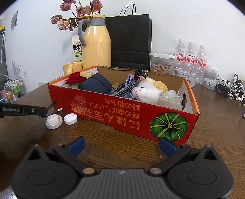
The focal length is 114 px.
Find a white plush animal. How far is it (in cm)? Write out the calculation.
Pixel: (147, 92)
Endpoints: (137, 84), (157, 103)
Size in the image = sqrt((157 - 137)**2 + (103 - 84)**2) = 28 px
True size ~ 5.8 cm
Depth = focal length * true size / size in the image = 114 * 5.8 / 28 = 23.6 cm
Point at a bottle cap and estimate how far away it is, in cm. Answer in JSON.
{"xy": [70, 119], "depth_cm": 22.1}
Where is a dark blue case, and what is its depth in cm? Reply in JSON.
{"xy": [95, 85], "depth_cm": 26.3}
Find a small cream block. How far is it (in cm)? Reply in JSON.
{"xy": [86, 74], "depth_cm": 27.9}
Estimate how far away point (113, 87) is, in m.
0.40
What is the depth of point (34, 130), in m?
0.20
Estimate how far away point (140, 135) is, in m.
0.19
